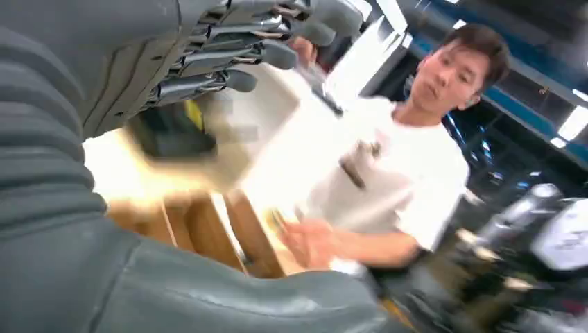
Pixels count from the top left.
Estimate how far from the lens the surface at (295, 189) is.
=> 66.0 centimetres
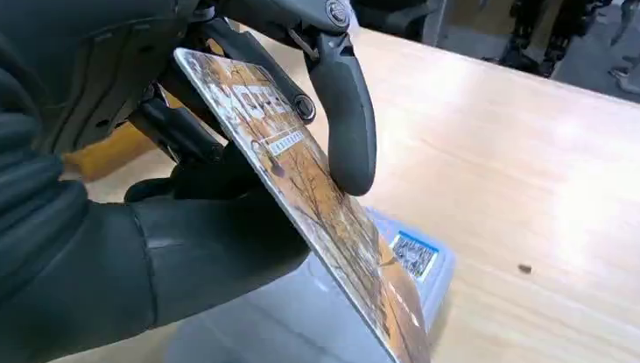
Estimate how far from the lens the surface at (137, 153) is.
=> 28.9 centimetres
